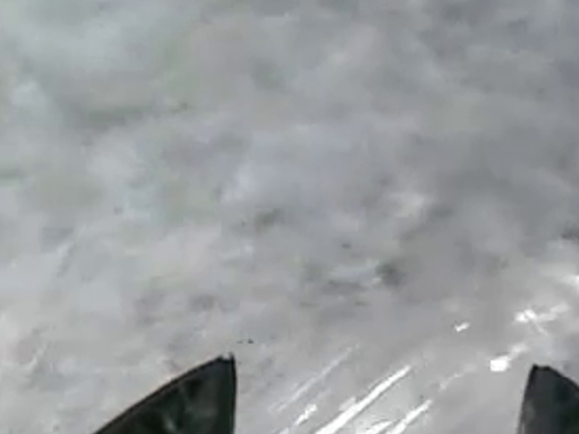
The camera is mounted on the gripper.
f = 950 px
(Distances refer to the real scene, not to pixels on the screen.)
Q: how far is it the spot at pixel <356, 416> to the spot at pixel <281, 215>
A rough figure will do.
A: 54 millimetres
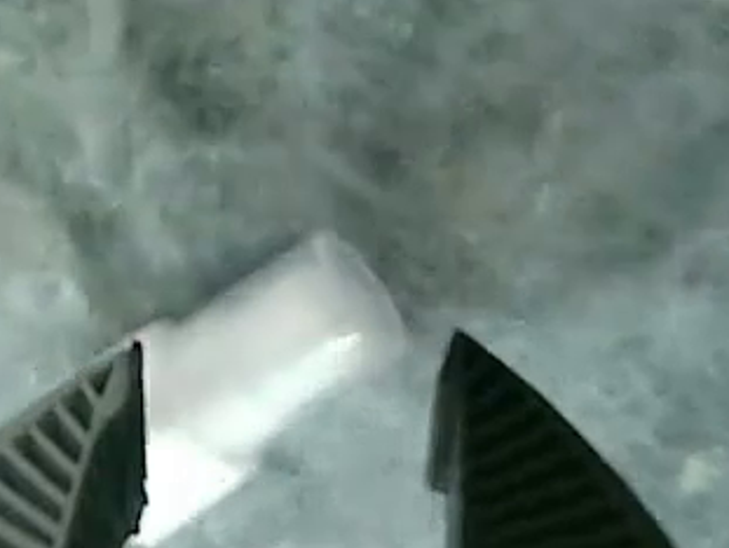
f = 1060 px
Q: how far is it the spot at pixel <256, 401> to the spot at pixel <554, 83>
A rough figure will do.
A: 56 millimetres
